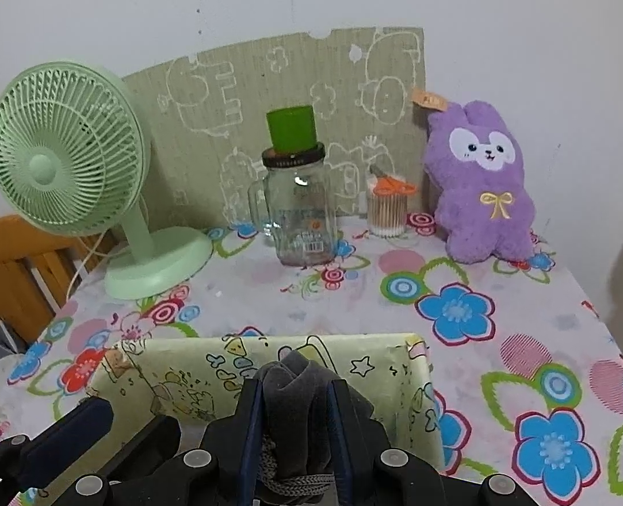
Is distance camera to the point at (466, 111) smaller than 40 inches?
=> yes
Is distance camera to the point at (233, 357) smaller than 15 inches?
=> yes
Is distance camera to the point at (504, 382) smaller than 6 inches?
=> no
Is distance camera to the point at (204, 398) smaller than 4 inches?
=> no
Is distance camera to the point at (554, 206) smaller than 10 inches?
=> no
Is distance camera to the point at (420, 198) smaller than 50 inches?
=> yes
